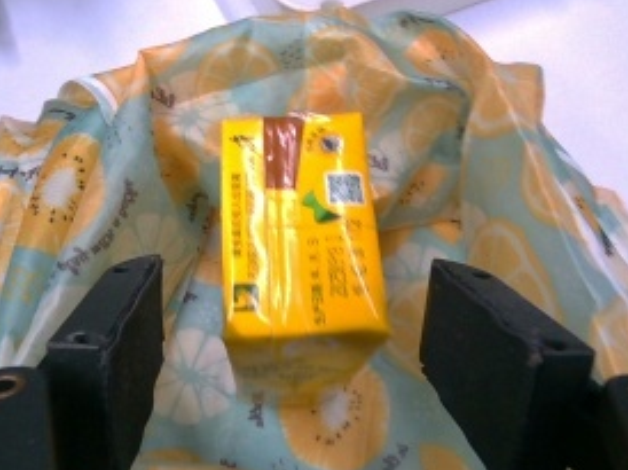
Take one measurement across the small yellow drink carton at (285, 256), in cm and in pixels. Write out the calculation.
True size ≈ 3.8 cm
Edges: (222, 259), (378, 253)
Size in pixels = √((378 − 222)² + (259 − 253)²) = 156 px
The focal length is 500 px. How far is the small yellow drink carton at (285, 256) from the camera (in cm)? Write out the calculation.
Depth = focal length × true size ÷ size in pixels = 500 × 3.8 ÷ 156 = 12.2 cm
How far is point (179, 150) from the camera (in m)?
0.20
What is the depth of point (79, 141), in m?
0.18
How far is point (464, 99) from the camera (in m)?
0.19
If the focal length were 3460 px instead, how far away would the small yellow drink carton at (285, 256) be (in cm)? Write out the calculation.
Depth = focal length × true size ÷ size in pixels = 3460 × 3.8 ÷ 156 = 84.3 cm
